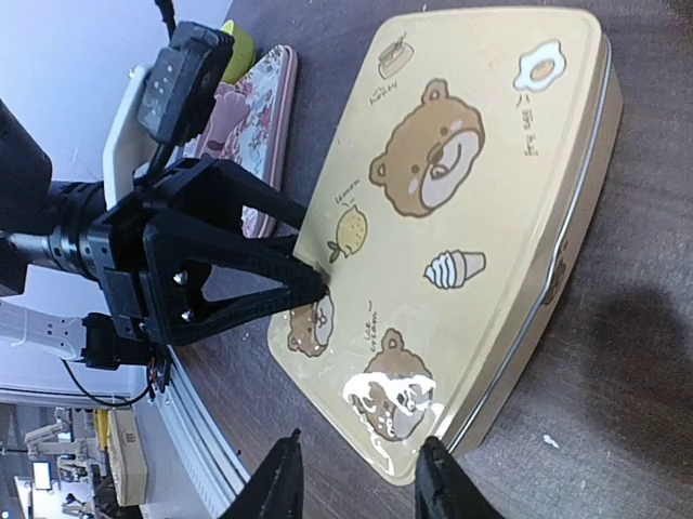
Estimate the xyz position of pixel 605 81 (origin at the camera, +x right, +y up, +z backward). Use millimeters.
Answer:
(85, 59, -93)

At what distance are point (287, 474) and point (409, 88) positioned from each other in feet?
0.486

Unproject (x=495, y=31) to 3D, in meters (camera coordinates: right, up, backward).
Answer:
(0.056, 0.087, -0.116)

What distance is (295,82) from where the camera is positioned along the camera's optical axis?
333 millimetres

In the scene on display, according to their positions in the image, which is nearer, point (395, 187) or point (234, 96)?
point (395, 187)

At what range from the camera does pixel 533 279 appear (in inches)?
4.02

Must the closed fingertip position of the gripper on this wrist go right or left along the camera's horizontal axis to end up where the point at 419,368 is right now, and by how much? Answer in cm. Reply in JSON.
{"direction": "right", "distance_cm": 2.2}

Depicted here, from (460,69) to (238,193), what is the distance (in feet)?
0.439

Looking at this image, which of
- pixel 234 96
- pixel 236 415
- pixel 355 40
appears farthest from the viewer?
pixel 234 96

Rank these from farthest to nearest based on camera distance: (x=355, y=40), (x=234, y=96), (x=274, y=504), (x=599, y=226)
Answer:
(x=234, y=96)
(x=355, y=40)
(x=599, y=226)
(x=274, y=504)

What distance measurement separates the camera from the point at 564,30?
9.5 centimetres

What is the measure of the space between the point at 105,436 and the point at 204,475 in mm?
706

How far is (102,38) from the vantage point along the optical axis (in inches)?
21.15

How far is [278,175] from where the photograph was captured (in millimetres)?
309

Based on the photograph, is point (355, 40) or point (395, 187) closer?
point (395, 187)

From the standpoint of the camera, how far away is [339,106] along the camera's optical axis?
27.1 centimetres

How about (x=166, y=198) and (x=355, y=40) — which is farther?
(x=355, y=40)

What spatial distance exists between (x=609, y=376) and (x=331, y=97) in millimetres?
269

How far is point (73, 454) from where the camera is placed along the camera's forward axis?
976 mm

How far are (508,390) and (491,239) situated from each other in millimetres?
71

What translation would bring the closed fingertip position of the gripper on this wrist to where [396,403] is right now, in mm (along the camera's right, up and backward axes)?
(15, 0, -36)

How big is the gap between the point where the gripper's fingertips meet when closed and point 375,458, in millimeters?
46

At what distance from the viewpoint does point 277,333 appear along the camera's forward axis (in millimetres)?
189

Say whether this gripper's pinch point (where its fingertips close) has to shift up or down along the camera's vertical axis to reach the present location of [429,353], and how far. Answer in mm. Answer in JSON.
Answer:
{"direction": "up", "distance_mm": 21}

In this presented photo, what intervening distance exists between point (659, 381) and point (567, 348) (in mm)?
42

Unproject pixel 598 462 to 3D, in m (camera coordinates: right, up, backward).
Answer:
(0.099, -0.083, -0.109)

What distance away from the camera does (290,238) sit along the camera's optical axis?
0.706ft
